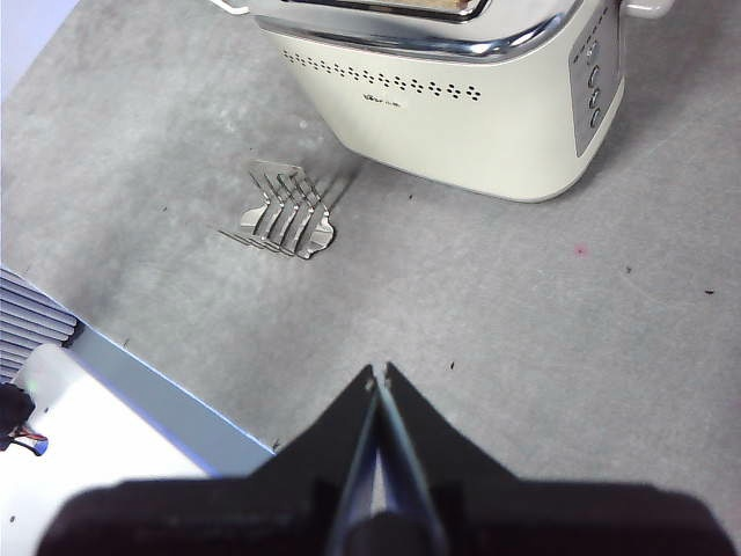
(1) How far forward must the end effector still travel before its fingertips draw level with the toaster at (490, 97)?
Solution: 232 mm
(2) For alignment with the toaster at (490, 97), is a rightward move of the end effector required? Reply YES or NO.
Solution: YES
